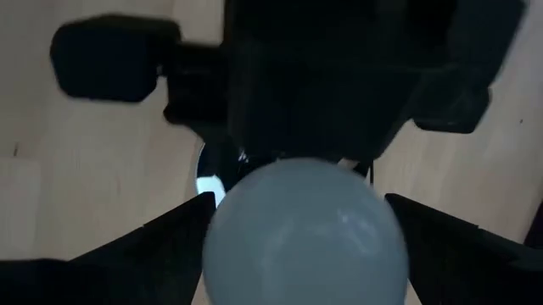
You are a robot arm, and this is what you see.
| gripper tip distance to the round globe @ column 306, row 229 | 0.034 m |
